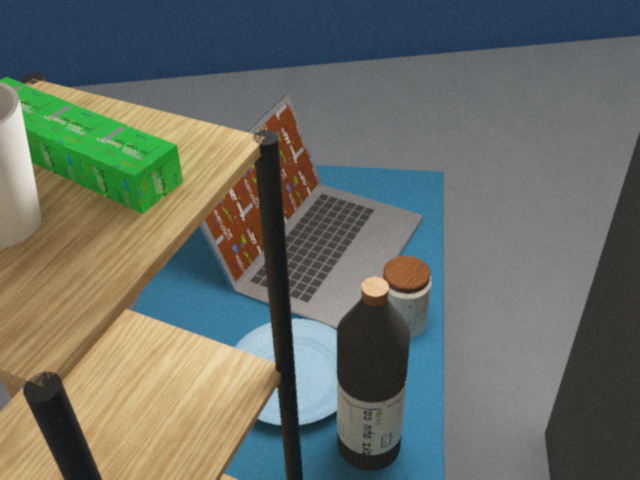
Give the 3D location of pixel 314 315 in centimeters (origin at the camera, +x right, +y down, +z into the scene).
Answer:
(-0.9, 12.2, 120.5)

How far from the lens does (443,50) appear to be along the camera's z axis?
3.657m

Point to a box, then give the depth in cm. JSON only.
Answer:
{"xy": [97, 150], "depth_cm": 51.6}

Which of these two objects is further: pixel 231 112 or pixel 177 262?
pixel 231 112

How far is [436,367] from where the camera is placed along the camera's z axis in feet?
3.730

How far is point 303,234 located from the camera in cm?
134.9

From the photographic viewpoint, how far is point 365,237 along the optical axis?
1341mm

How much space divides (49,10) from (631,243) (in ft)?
9.002

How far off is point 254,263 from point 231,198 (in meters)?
0.126

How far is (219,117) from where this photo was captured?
328.6 centimetres

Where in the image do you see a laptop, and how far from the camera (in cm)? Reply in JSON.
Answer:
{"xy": [316, 227], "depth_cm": 136.4}

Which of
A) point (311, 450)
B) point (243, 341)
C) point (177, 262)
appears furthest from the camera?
point (177, 262)

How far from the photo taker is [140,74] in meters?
3.516

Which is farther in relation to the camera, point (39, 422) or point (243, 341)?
point (243, 341)

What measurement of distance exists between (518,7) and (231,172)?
334.6cm

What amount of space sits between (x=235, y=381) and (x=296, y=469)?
0.628 ft

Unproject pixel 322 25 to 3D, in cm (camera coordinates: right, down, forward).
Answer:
(1.2, -99.8, 348.1)

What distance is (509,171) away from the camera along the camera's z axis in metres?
2.950

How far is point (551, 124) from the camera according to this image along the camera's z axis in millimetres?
3188
